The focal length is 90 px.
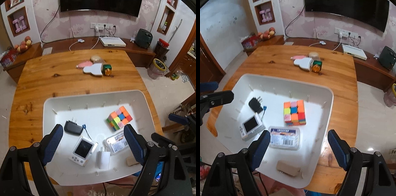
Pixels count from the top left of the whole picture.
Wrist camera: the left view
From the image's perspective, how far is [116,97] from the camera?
0.951ft

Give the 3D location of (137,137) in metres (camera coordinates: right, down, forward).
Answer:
(0.040, 0.040, 0.081)

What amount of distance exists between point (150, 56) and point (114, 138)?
1.483 meters

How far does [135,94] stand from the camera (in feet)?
0.955

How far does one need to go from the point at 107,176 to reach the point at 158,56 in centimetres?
172.1

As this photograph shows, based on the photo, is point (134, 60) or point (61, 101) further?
point (134, 60)

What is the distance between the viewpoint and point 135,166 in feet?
0.652

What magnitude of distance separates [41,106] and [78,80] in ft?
0.596

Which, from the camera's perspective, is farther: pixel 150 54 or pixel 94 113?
pixel 150 54

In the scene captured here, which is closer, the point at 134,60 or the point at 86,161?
the point at 86,161

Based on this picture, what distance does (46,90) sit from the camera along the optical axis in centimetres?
33.8

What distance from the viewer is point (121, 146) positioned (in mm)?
240

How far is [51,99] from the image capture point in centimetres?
23.4

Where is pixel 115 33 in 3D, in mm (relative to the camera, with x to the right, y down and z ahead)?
(293, -1005, 1162)

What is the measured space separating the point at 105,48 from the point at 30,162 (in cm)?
118.0

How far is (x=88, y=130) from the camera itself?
283 millimetres

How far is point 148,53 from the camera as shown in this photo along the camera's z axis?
1142mm
